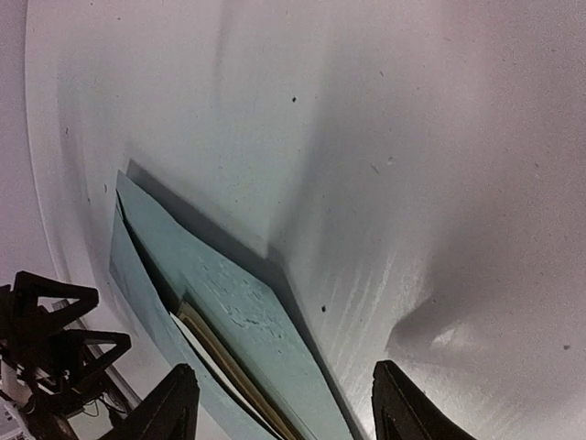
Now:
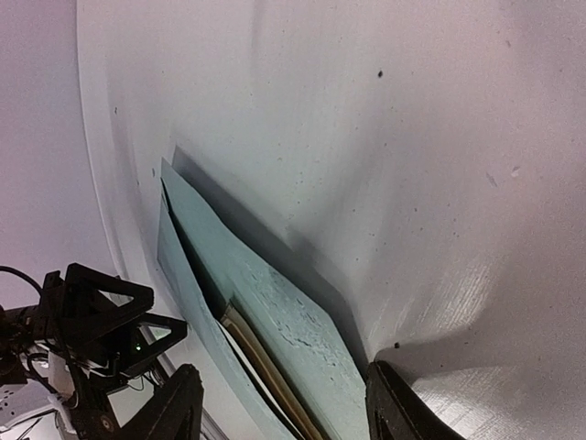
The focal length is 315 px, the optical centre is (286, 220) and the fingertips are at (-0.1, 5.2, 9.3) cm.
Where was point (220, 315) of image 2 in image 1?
[175, 311]
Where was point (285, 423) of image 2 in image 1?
[243, 407]
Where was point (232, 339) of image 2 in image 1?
[188, 332]
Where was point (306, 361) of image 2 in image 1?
[255, 340]
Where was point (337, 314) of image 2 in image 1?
[277, 287]
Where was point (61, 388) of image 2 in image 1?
[15, 396]
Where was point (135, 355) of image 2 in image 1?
[83, 370]
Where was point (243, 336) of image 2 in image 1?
[197, 328]
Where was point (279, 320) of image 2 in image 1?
[229, 305]
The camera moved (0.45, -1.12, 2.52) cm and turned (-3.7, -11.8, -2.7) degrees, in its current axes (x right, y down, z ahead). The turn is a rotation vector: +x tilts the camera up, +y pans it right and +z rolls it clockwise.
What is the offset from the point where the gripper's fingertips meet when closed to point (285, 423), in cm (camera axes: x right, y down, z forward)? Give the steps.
Same point in image 1: (243, 407)
Lens distortion: too large to triangulate
Estimated depth ≈ 15.5 cm
Right of the camera ≈ -0.1 cm
Down from the camera ≈ 11.6 cm
From the fingertips = (right, down, depth) - fingertips = (-0.1, 11.6, 15.5) - (-0.1, 5.2, 9.3) = (0.0, 6.4, 6.2) cm
Between the fingers? no
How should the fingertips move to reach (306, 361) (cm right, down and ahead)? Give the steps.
Same point in image 1: (255, 340)
Lens distortion: too large to triangulate
Estimated depth ≈ 12.6 cm
Right of the camera ≈ 0.8 cm
Down from the camera ≈ 6.0 cm
From the fingertips = (right, down, depth) - fingertips = (0.8, 6.0, 12.6) - (-0.1, 5.2, 9.3) = (0.9, 0.8, 3.3) cm
Between the fingers? no
